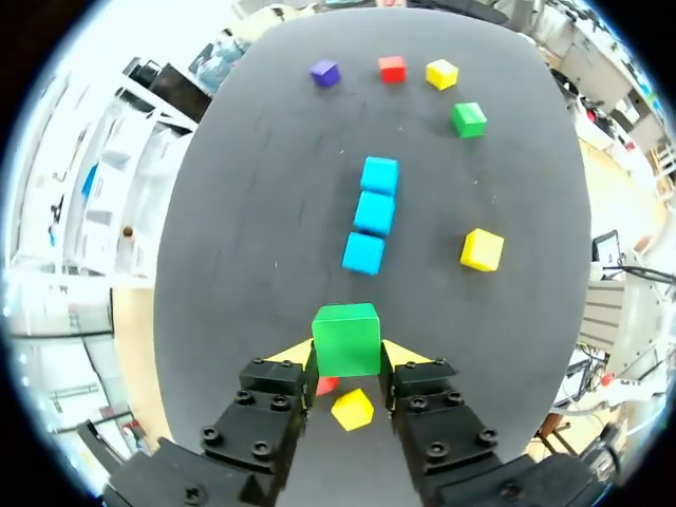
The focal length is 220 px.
### Determine whether the green cube located at column 345, row 336 or the spot at column 367, row 445 is closer to the camera.
The green cube located at column 345, row 336.

### I'd like the distance from the camera to the spot at column 501, row 297. Give it in mm. Roughly is fine. Write numbers in words.
One hundred eighty-seven millimetres.

### Tell me how far into the scene the spot at column 514, row 213 sits, measured from the camera. Give it in mm. Roughly is fine. Write numbers in words.
One hundred eighty-nine millimetres.

### If you measured straight from the green cube located at column 345, row 336 to the spot at column 528, row 239 with a ruler, what would you get (mm)? Roughly is fine. Write numbers in words.
Two hundred twenty-two millimetres.

### What's the depth of the spot at column 496, row 112 in this frame (mm)? Roughly is fine. Write numbers in words.
One hundred ninety-nine millimetres.

### What's the as-the-crow-flies distance from the spot at column 501, row 297 to the spot at column 518, row 340 (mm)? Roughly is fine. Write numbers in words.
Fifty-seven millimetres.

### How far into the scene is the spot at column 528, row 239, counting from the camera (mm)? Roughly is fine. Write numbers in words.
One hundred eighty-three millimetres.

### How far would I have to move to get from the spot at column 514, row 213 to the spot at column 367, row 445 in a straight line (mm)? Roughly is fine. Write numbers in words.
Three hundred nineteen millimetres.

